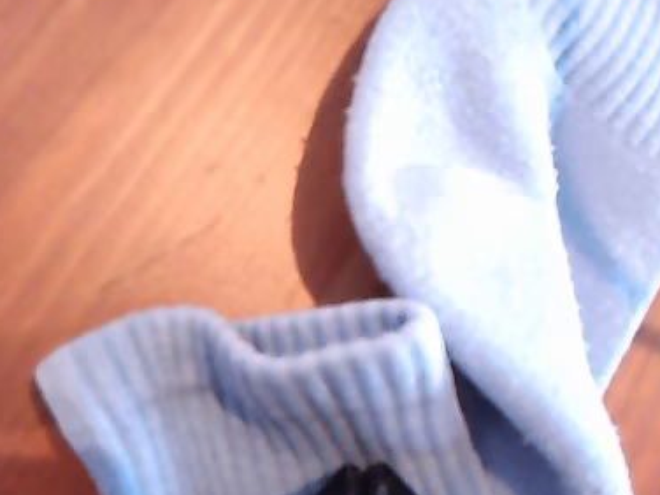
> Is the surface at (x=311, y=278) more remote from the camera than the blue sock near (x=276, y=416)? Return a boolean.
true
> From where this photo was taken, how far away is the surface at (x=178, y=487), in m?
0.117m
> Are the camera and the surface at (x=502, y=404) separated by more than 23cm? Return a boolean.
false
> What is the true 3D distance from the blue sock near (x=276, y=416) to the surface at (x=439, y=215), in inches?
1.6in
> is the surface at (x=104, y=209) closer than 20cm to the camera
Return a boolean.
true
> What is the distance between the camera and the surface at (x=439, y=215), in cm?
12.5cm
